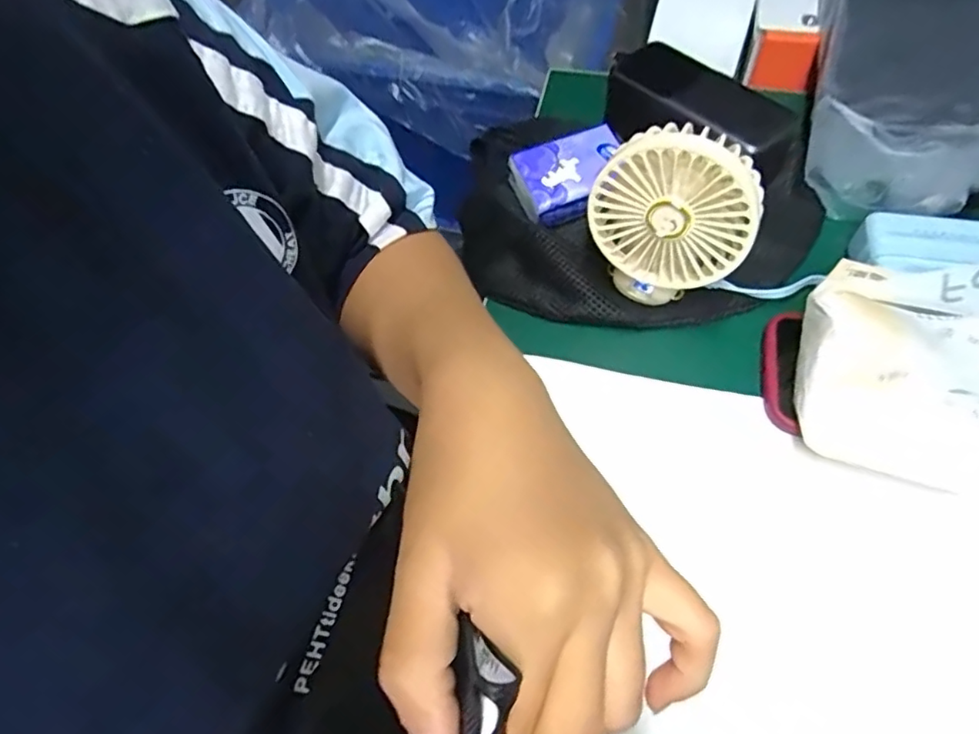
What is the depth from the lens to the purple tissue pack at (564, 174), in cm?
41.1
